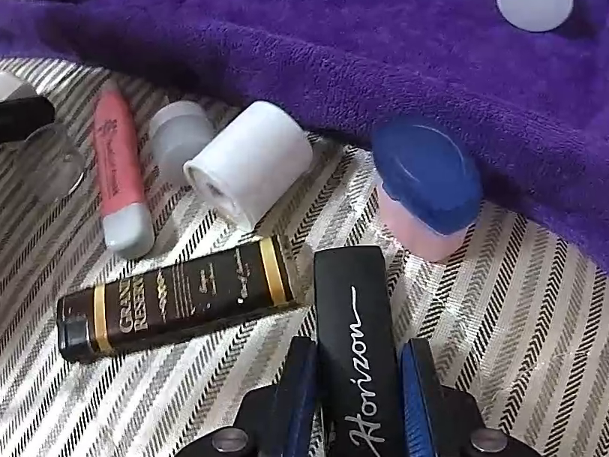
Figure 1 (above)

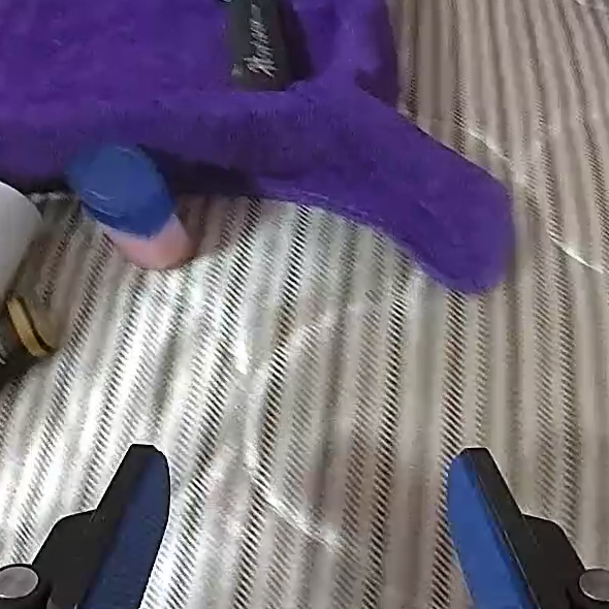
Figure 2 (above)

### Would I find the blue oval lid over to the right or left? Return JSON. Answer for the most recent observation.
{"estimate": "left"}

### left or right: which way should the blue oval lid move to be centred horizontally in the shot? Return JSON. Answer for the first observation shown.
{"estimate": "left"}

